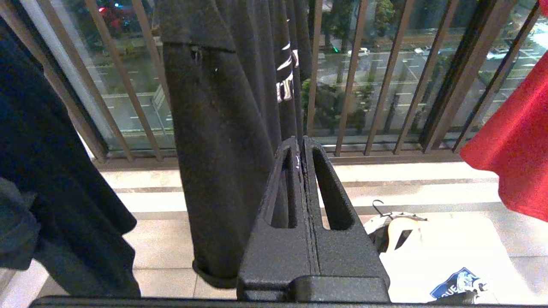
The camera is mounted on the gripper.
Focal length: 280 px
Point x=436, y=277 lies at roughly 0.83 m from the camera.
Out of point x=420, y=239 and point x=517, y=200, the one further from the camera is point x=420, y=239.
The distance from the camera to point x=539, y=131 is 0.58 m.
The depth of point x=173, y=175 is 1.36 m.
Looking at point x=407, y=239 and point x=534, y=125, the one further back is point x=407, y=239.
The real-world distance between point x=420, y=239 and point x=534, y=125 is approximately 0.48 m.
